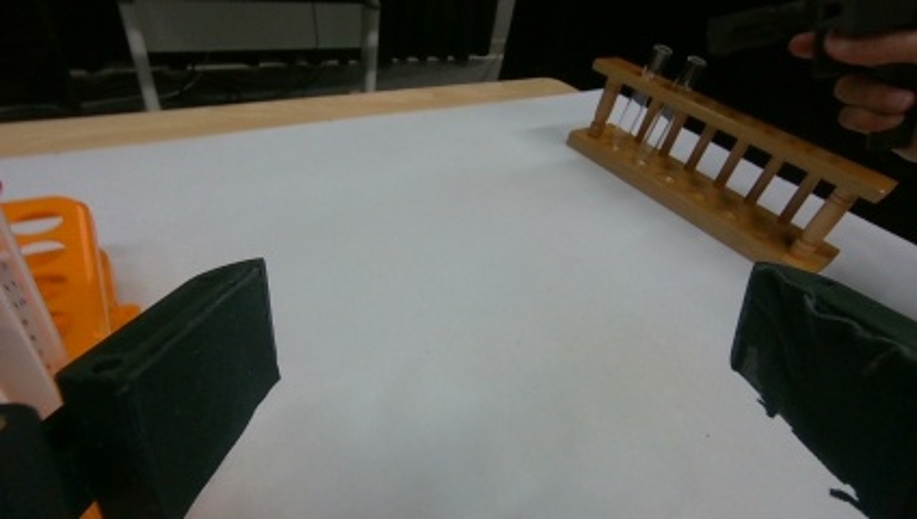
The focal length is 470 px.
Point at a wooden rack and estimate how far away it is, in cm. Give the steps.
Position in the image: (760, 232)
Edge pixels: (596, 119), (833, 224)
Size in the image = sqrt((833 - 596)^2 + (224 - 119)^2) = 259 px
True size ≈ 21.2 cm
Distance from the camera = focal length * true size / size in the image = 470 * 21.2 / 259 = 38.5 cm
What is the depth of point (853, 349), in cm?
6.4
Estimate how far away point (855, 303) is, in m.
0.069
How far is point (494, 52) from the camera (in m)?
2.690
